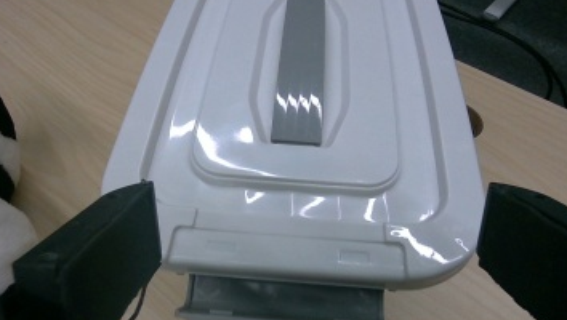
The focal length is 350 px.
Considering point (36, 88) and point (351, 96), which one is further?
point (36, 88)

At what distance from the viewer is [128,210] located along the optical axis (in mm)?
73

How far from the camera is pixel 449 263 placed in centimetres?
13.2

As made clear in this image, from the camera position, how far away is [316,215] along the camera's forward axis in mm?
146

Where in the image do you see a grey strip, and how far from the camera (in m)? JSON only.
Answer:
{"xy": [298, 76], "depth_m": 0.184}

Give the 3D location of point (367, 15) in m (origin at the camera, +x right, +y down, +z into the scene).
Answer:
(0.051, -0.088, 0.214)

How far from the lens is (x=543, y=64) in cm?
130.3

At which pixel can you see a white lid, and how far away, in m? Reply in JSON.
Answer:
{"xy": [301, 130], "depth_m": 0.166}

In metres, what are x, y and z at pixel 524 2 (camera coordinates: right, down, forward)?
(1.053, -0.689, 1.518)

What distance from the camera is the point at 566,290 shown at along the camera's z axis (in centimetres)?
6.6

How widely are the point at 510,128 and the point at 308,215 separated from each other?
0.972 ft

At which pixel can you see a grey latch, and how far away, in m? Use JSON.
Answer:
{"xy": [285, 308], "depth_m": 0.150}

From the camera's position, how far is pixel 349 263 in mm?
133

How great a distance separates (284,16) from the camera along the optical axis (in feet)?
0.699

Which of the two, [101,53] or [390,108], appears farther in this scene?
[101,53]

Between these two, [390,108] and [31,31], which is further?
[31,31]

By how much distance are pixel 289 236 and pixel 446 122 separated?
9.5 cm

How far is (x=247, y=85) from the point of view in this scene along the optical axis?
18.3cm

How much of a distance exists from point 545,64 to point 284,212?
1.564 metres

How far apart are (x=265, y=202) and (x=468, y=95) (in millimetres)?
311
